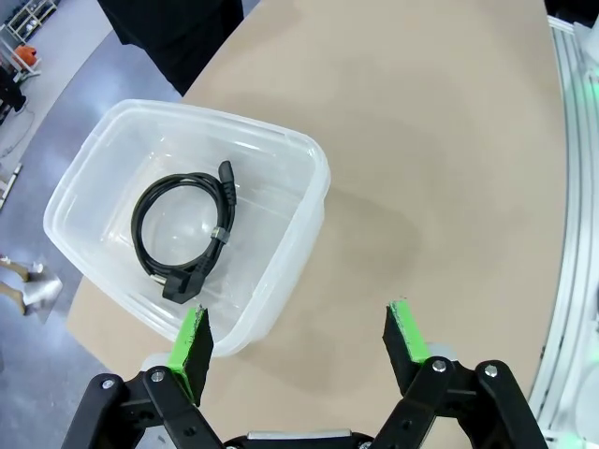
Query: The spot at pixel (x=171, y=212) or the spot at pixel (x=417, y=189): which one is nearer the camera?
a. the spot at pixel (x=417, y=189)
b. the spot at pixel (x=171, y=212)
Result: a. the spot at pixel (x=417, y=189)
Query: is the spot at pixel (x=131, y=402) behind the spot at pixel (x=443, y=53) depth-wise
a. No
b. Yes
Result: a. No
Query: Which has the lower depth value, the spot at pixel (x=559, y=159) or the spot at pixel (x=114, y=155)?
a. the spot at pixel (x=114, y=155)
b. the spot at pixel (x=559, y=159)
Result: b. the spot at pixel (x=559, y=159)
